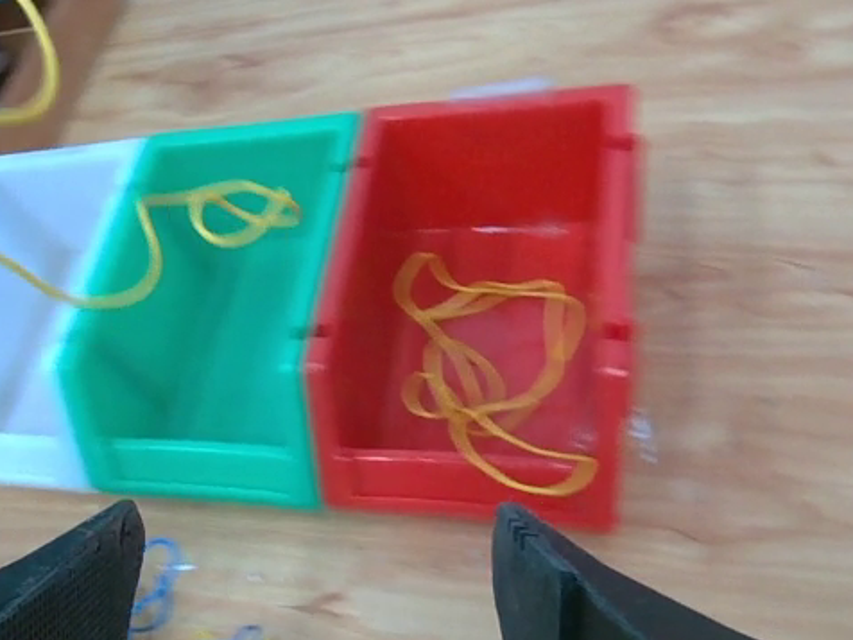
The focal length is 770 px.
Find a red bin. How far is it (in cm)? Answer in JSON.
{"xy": [491, 187], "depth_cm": 37.3}
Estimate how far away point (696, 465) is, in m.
0.319
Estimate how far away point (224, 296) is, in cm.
44.0
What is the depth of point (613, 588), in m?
0.101
